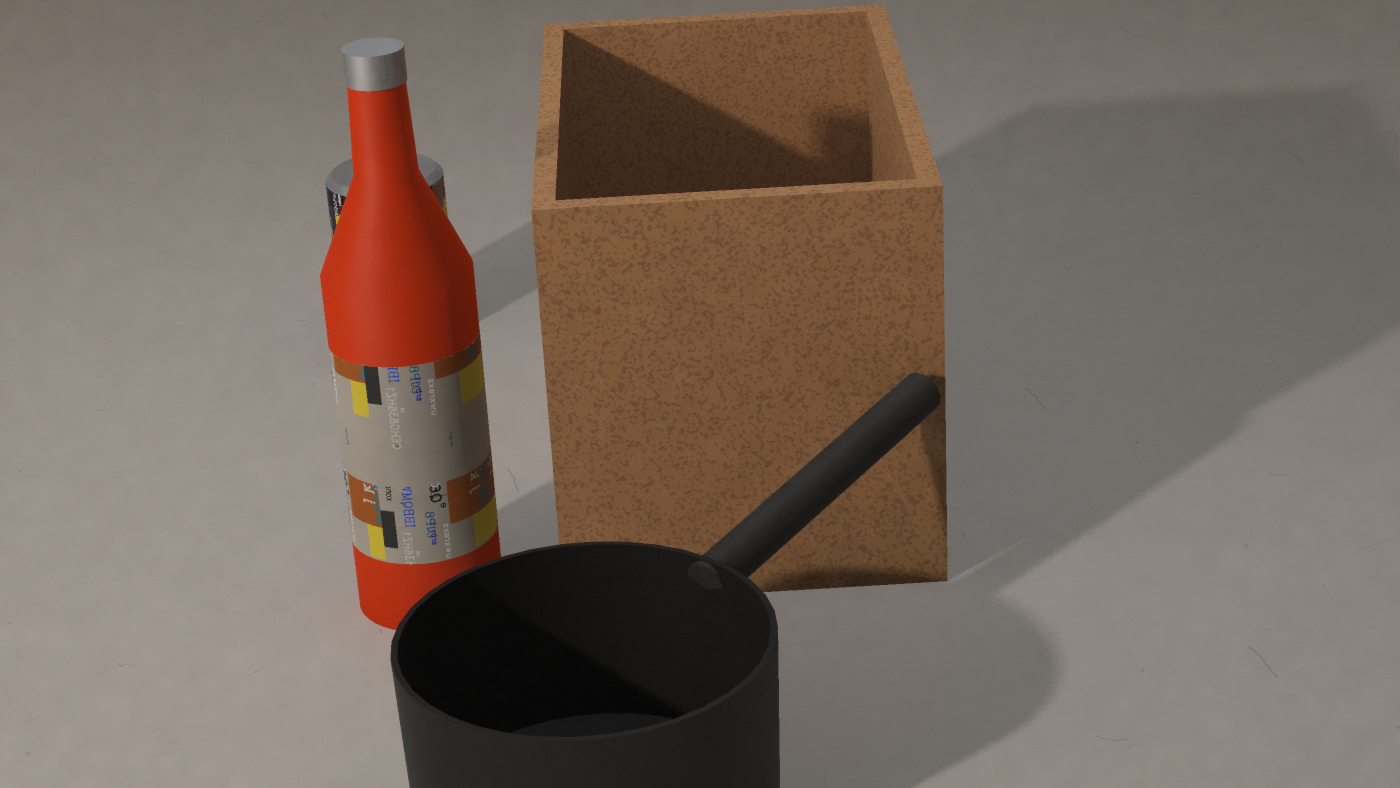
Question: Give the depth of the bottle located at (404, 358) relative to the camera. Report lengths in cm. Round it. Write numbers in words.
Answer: One hundred twenty-eight centimetres

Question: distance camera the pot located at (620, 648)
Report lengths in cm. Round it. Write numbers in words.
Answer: One hundred twenty-five centimetres

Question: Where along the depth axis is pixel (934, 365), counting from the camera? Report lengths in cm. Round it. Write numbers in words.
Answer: One hundred thirty-two centimetres

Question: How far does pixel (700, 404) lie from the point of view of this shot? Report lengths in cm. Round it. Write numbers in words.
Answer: One hundred thirty-two centimetres

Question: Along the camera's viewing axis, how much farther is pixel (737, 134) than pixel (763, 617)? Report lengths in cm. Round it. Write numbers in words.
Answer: Thirty-nine centimetres

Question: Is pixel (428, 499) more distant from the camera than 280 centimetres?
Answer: No

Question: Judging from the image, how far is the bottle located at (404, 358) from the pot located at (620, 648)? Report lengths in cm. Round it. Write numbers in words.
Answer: Eighteen centimetres

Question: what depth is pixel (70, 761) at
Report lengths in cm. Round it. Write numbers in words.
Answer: One hundred twenty-six centimetres

